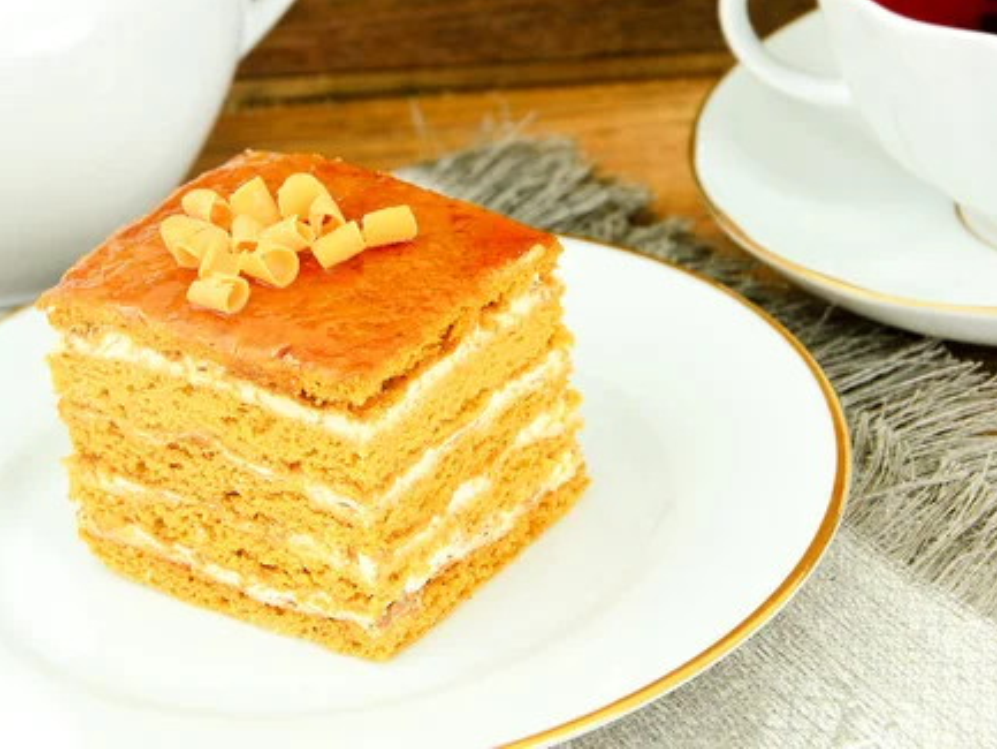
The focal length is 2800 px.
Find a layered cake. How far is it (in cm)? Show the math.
Position in the image: (316, 397)
Endpoints: (54, 365), (574, 434)
Size in the image = √((574 − 54)² + (434 − 365)²) = 525 px
True size ≈ 9.0 cm
Distance from the camera = focal length × true size ÷ size in the image = 2800 × 9.0 ÷ 525 = 48.0 cm
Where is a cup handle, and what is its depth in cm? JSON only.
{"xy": [749, 35], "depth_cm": 56.3}
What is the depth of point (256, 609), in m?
0.49
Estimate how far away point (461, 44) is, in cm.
66.9
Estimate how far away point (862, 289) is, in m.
0.52
